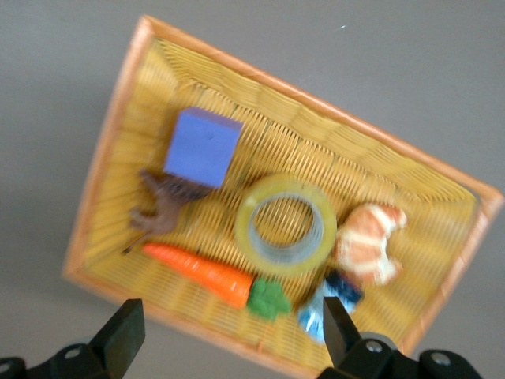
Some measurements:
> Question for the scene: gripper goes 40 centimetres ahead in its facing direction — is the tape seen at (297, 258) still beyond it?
Nope
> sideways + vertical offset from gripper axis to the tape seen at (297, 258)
6.1 centimetres to the right / 3.8 centimetres down
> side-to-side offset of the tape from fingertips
6.1 centimetres to the right
